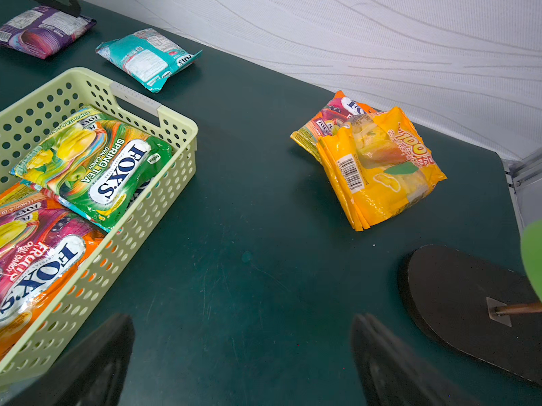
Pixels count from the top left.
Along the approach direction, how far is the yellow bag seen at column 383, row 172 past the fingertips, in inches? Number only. 9
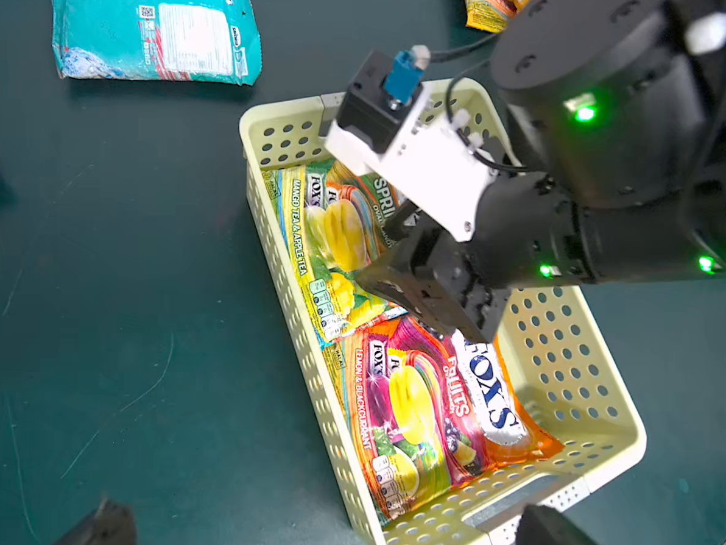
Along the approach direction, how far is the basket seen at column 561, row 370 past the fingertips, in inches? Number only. 8
